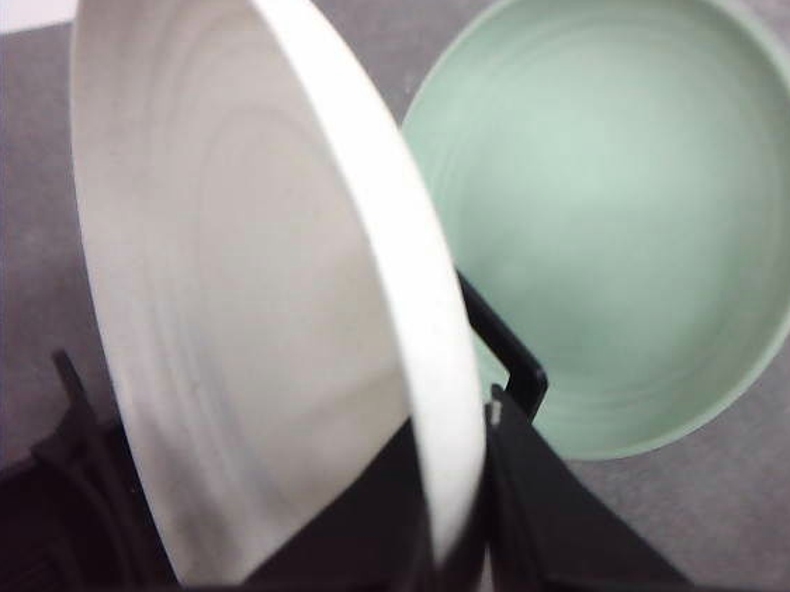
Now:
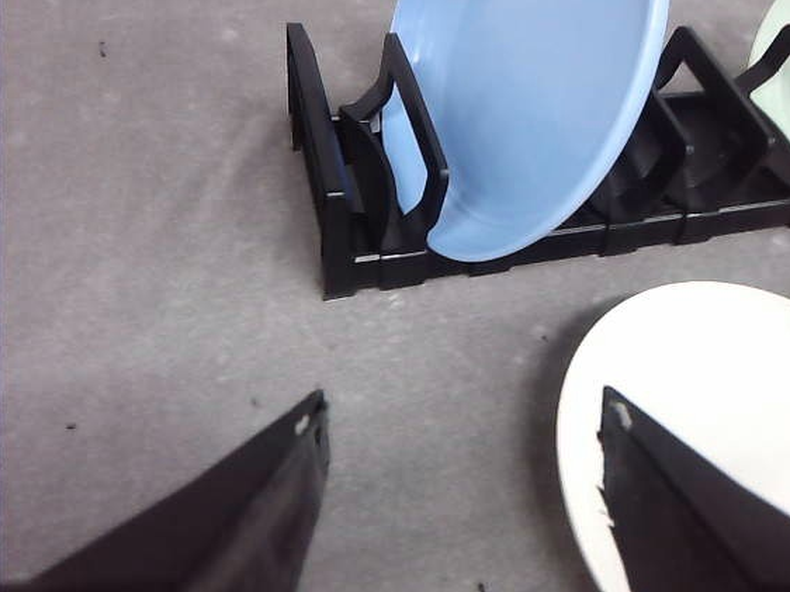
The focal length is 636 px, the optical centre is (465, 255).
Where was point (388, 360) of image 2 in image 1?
out of view
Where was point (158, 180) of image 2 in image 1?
out of view
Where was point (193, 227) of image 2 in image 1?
out of view
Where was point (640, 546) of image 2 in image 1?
on the gripper
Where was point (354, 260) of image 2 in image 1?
out of view
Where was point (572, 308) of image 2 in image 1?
out of view
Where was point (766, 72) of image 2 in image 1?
hidden
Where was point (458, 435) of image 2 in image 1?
out of view
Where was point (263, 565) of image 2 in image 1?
on the gripper
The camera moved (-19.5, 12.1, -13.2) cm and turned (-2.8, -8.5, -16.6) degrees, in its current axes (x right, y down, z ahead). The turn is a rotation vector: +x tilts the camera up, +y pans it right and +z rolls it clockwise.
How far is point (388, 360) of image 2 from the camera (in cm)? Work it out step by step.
Same point in image 1: out of view, so can't triangulate
Estimated depth: about 31.4 cm
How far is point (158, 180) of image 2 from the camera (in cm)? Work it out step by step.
Same point in image 1: out of view, so can't triangulate
Estimated depth: about 35.3 cm
